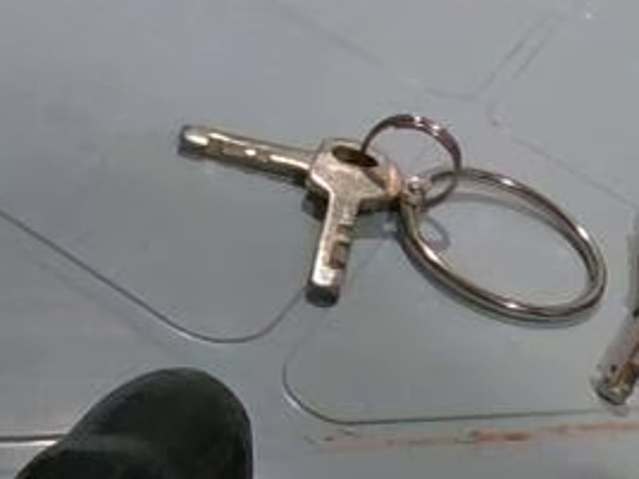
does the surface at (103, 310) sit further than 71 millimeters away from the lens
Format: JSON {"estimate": true}
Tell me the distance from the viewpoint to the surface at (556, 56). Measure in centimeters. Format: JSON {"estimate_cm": 26.9}
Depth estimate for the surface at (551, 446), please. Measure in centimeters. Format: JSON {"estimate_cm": 14.1}
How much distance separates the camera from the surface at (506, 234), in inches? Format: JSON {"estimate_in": 7.4}
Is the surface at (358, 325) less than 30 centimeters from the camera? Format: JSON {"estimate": true}
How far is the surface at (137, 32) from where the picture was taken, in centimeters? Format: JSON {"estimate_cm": 21.4}
